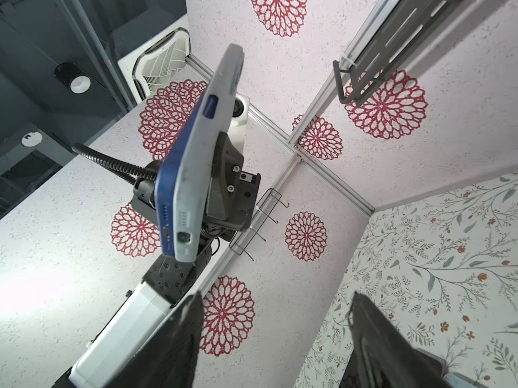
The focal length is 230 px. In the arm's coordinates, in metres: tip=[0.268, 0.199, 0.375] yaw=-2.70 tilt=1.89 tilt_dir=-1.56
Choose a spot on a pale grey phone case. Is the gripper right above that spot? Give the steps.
Pale grey phone case: at (198, 155)
Where the gripper would land: (275, 307)
Offset right in the picture ≈ 0.026 m (measured in the arm's xy plane; from this camera angle, the point appears left of the landing spot)
Offset up in the picture ≈ 0.005 m
Picture right, in the arm's axes = (cos(yaw), sin(yaw)) = (cos(-2.70), sin(-2.70)) = (-0.904, -0.427)
Picture up, in the arm's axes = (-sin(yaw), cos(yaw)) = (0.427, -0.904)
Move = offset right * picture right + offset up * picture up = 0.026 * (-0.904, -0.427) + 0.005 * (0.427, -0.904) = (-0.021, -0.016) m
Goal = tip + move = (0.268, 0.199) + (-0.021, -0.016) = (0.247, 0.183) m
Length of the move = sqrt((-0.021)^2 + (-0.016)^2) = 0.026 m
Lined up (within 0.02 m)? 0.026 >= 0.02, so no
